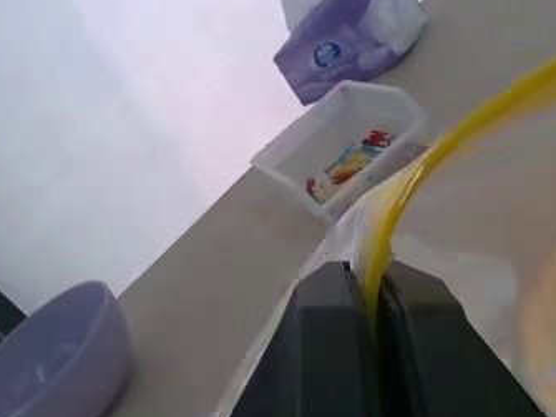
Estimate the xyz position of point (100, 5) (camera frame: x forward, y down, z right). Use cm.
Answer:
(77.9, -23.5, -20.5)

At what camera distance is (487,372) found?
0.068 m

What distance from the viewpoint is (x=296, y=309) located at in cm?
7.8

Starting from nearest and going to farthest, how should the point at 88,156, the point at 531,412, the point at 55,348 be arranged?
1. the point at 531,412
2. the point at 55,348
3. the point at 88,156

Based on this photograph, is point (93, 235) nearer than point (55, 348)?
No

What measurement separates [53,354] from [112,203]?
13.84 inches

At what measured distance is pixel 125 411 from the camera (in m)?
0.432

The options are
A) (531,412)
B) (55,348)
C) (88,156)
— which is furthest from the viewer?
(88,156)

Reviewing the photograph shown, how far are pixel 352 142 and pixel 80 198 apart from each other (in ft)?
1.398

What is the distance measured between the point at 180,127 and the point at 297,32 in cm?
25.6

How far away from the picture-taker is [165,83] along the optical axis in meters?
0.825

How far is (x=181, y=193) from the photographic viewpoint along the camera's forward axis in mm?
852

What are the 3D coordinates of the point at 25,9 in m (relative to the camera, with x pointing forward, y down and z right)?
(0.755, -0.223, -0.282)

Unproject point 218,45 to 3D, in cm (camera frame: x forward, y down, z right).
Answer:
(84.0, -20.4, -7.4)

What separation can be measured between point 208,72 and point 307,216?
41.4 cm

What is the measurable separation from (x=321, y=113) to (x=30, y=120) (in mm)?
418

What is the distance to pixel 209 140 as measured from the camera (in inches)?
33.73

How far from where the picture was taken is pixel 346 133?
0.513 metres

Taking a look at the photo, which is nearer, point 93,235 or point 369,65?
point 369,65

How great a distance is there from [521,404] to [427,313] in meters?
0.015

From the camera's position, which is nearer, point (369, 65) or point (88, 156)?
point (369, 65)

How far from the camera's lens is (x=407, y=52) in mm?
606

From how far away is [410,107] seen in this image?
0.432 meters
